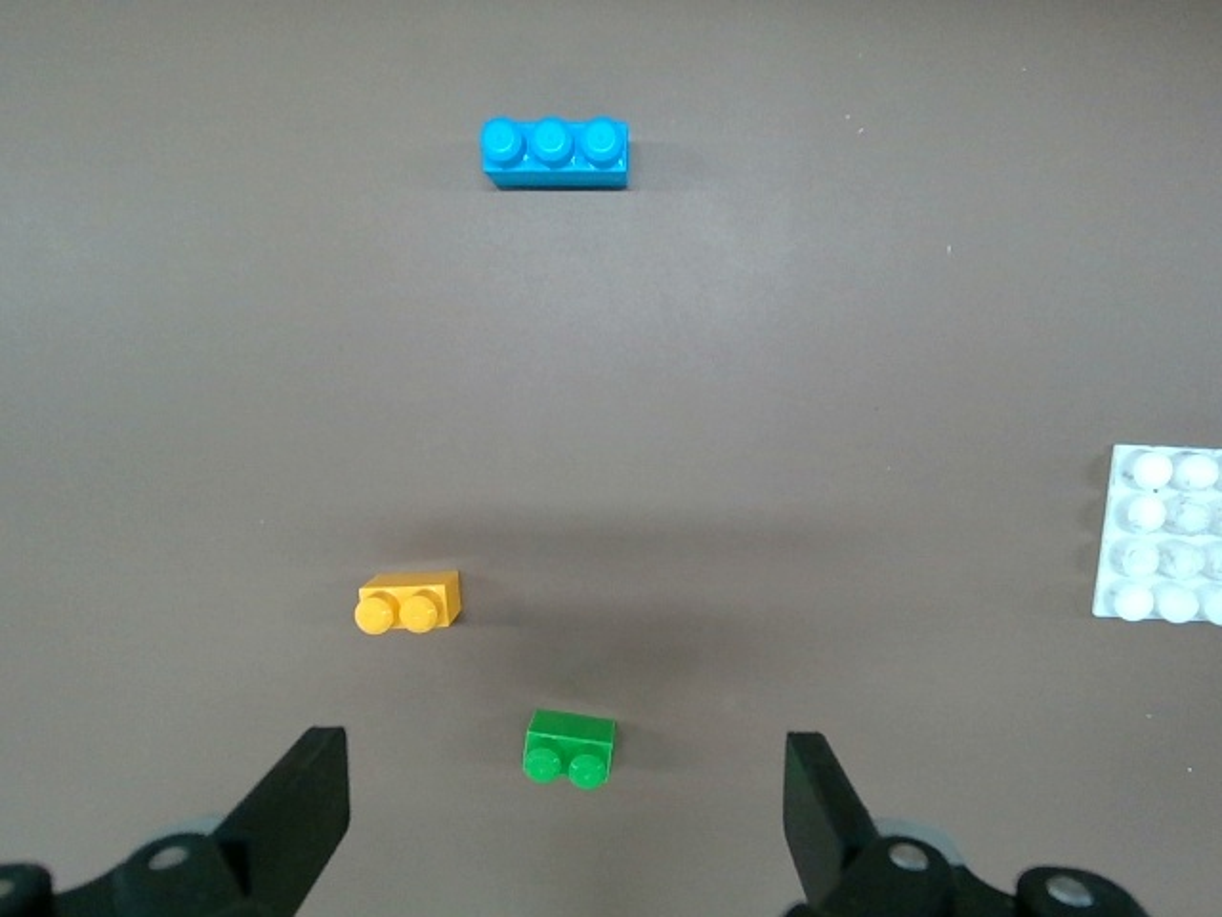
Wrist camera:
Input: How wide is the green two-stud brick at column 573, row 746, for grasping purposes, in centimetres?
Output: 6.2 centimetres
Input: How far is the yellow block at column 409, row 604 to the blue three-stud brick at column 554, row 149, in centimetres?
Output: 31.2 centimetres
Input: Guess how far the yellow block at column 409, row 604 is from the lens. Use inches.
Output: 19.8 inches
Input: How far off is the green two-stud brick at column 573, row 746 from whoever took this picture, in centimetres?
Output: 52.8 centimetres
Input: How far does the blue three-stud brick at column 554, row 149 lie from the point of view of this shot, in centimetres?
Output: 46.2 centimetres
